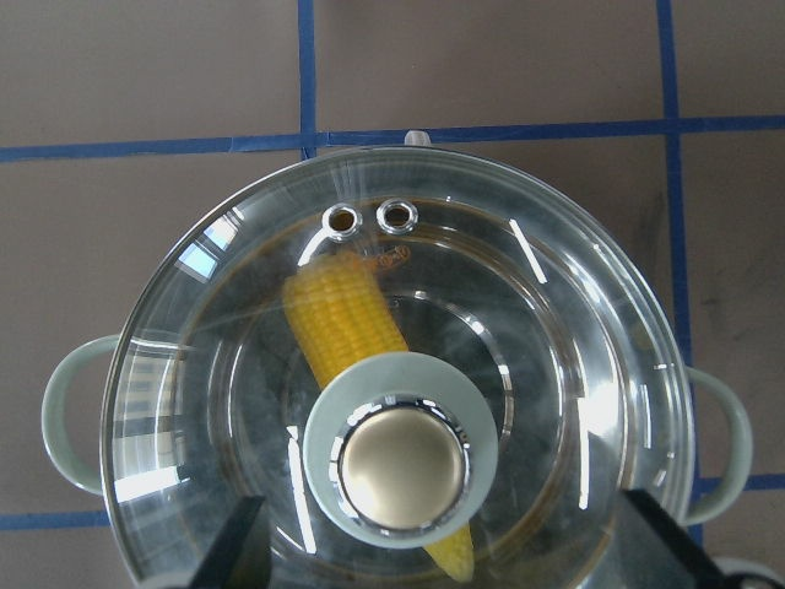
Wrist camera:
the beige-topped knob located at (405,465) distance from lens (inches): 7
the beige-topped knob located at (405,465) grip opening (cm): 4
